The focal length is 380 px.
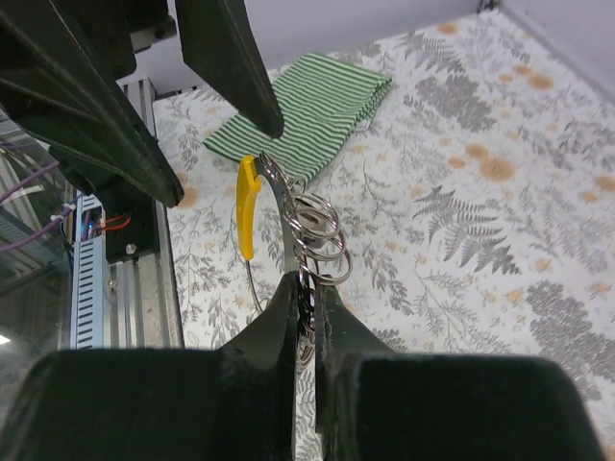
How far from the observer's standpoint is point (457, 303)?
43.3cm

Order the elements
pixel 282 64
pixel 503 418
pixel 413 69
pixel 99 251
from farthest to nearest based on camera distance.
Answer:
pixel 282 64 → pixel 413 69 → pixel 99 251 → pixel 503 418

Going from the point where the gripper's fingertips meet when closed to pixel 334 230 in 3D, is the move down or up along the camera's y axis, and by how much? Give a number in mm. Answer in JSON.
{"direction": "up", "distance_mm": 20}

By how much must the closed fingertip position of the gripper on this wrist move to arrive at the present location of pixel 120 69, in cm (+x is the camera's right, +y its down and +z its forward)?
(-8.9, -9.7, 2.7)

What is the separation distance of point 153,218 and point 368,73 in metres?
0.421

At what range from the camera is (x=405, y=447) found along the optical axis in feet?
0.096

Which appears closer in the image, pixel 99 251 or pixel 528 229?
pixel 528 229

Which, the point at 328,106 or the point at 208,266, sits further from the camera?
the point at 328,106

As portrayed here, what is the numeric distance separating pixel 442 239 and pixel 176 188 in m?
0.402

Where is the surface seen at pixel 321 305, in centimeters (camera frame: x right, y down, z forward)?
(0.3, 2.0, 10.7)

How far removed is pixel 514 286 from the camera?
0.437 m

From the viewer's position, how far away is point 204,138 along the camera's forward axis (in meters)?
0.618

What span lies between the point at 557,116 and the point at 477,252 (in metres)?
0.291

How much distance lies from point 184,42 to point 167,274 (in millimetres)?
363

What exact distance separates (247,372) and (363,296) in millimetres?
420

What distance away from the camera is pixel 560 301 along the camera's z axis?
423 millimetres

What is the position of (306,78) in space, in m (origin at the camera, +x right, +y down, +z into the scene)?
(-0.009, -0.276, 0.660)

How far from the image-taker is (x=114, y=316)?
0.462 m

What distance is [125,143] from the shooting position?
131 mm

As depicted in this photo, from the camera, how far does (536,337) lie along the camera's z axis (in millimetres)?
404

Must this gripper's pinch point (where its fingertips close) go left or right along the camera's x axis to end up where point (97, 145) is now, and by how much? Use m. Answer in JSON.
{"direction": "left", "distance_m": 0.086}

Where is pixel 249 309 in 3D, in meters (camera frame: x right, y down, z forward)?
(-0.074, 0.090, 0.452)

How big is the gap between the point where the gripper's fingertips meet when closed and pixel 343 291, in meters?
0.310

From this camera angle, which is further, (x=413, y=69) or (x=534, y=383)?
(x=413, y=69)

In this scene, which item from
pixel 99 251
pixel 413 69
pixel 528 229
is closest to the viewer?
pixel 528 229

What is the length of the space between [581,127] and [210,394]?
695 millimetres

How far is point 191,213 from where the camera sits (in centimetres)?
53.7
